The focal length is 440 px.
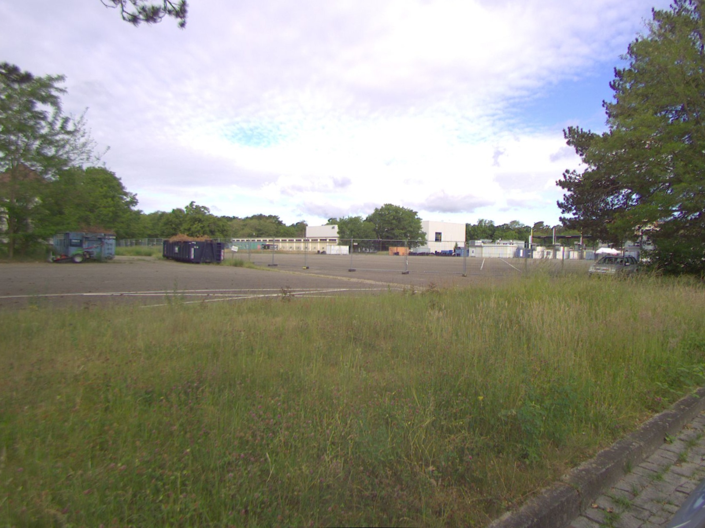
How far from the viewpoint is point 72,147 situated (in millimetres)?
24788

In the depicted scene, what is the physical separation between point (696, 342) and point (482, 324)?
10.1 ft

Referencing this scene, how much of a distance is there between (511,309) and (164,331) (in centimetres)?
473

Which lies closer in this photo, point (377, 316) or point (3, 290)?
point (377, 316)

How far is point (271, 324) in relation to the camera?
602cm

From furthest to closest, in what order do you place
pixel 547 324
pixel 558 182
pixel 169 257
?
pixel 169 257, pixel 558 182, pixel 547 324

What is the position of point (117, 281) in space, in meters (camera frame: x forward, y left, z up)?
(13.42, 7.01, -0.50)

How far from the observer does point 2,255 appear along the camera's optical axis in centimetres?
2340

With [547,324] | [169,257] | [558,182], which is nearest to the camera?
[547,324]

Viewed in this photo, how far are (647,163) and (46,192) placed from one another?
32796mm

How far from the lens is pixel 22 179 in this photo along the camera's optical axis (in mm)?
23256

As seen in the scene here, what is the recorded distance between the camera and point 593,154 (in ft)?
82.2

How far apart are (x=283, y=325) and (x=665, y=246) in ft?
74.5

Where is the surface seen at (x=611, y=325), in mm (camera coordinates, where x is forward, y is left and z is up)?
(5256, -3185, -726)

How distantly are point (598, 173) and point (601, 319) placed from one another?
22.3 m

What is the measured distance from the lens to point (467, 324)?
6.48 metres

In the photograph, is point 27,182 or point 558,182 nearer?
point 27,182

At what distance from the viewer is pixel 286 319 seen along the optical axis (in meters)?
5.66

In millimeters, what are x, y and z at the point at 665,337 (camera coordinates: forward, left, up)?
(5589, -4114, -934)

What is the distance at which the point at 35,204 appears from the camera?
22.9 m

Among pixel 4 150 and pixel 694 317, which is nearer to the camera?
pixel 694 317

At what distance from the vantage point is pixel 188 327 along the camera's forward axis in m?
5.34

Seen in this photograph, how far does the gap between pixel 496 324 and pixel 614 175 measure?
27.7 meters
